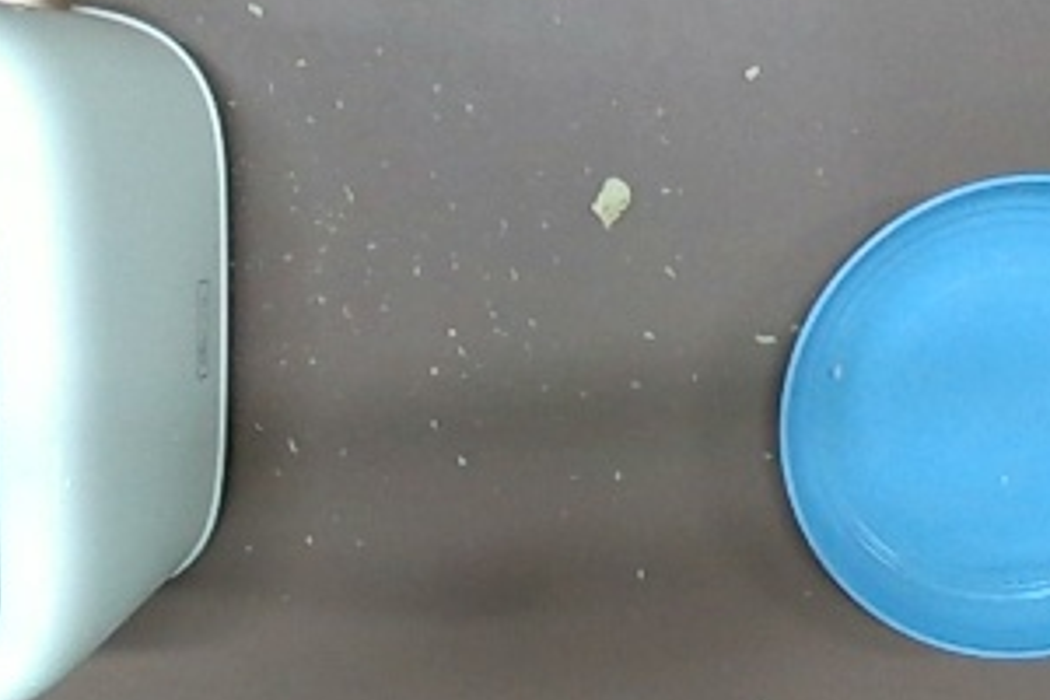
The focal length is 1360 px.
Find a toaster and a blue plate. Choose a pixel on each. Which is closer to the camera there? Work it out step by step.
Toaster: pixel (1, 152), depth ≈ 38.1 cm
Blue plate: pixel (1027, 390), depth ≈ 55.8 cm
Compare the depths: 38.1 < 55.8
Closer to the camera: toaster
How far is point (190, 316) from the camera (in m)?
0.496
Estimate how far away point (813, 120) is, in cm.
54.2
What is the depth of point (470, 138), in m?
0.541
